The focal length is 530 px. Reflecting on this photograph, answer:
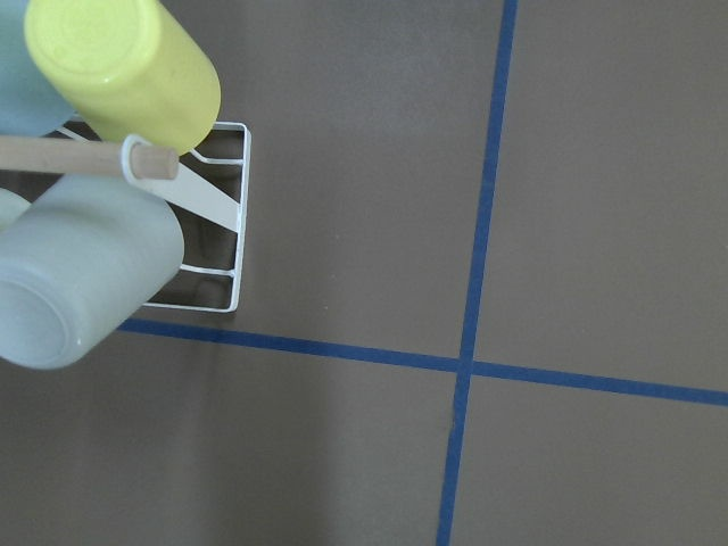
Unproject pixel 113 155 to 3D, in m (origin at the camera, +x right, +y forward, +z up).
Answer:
(-0.095, 0.198, 0.044)

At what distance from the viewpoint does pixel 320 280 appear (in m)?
0.373

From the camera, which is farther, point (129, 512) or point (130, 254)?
point (129, 512)

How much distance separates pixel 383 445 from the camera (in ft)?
1.213

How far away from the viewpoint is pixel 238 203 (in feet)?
1.230

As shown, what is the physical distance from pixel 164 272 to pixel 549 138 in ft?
0.902

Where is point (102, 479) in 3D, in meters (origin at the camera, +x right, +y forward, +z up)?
(-0.185, 0.370, -0.147)

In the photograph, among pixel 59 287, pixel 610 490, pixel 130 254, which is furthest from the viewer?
pixel 610 490

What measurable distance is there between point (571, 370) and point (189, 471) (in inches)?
10.95

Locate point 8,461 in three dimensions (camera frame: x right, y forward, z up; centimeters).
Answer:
(-25.3, 37.1, -13.5)

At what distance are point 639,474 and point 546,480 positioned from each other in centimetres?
6.6

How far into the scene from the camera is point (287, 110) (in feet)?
1.238

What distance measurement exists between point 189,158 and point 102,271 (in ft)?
0.566

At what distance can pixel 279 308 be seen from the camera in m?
0.373

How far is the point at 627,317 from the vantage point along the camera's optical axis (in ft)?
1.218

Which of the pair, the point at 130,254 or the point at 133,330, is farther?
the point at 133,330

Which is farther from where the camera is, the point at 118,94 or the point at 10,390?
the point at 10,390

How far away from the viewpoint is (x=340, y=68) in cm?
37.8

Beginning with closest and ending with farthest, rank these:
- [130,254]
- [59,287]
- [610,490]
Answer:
1. [59,287]
2. [130,254]
3. [610,490]

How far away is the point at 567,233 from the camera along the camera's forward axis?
0.373 m

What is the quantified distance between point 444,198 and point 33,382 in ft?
1.050

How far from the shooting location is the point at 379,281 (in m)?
0.373

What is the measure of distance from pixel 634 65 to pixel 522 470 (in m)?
0.299
